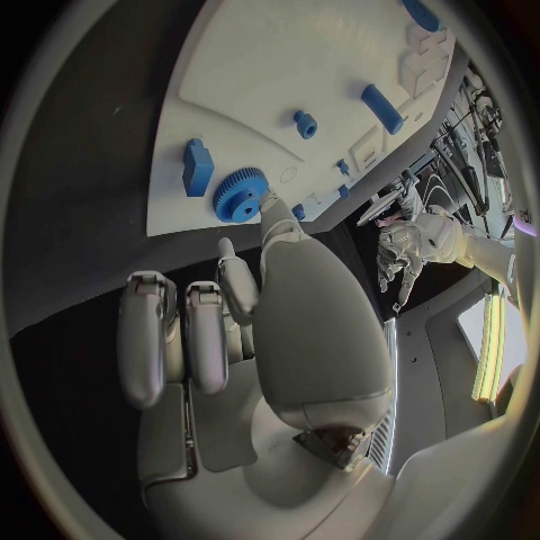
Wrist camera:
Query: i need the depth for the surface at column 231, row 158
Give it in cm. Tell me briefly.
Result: About 11.1 centimeters.
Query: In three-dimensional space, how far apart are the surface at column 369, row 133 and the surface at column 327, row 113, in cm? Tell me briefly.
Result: Around 11.2 centimeters, point to point.
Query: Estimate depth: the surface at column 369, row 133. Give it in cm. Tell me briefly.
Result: 14.8 centimeters from the camera.
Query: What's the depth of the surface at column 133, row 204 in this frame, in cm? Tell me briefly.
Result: Around 9.3 centimeters.
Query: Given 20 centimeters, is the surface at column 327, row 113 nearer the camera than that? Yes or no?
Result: yes
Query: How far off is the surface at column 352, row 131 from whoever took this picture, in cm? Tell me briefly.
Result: 13.5 centimeters or so.
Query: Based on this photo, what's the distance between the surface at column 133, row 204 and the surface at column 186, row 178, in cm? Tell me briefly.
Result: Roughly 5.8 centimeters in a straight line.
